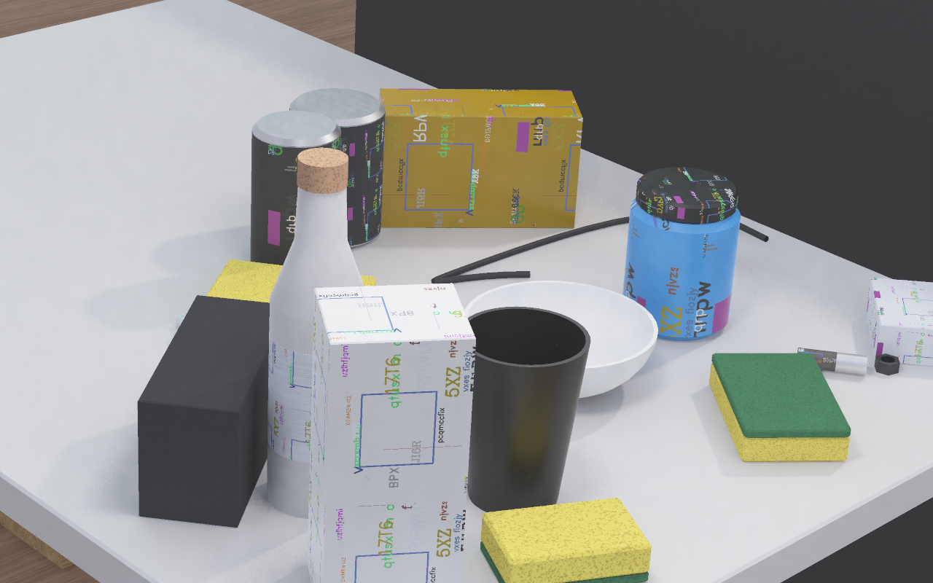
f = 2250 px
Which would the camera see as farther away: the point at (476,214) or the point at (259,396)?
The point at (476,214).
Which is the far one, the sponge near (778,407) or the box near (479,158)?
The box.
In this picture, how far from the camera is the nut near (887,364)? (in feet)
5.3 ft.
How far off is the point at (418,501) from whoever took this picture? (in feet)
4.1 ft.
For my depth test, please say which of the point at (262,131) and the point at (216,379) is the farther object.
The point at (262,131).
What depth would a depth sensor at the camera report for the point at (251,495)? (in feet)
4.7 ft.
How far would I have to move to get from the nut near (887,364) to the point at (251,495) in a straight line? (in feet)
1.6 ft.
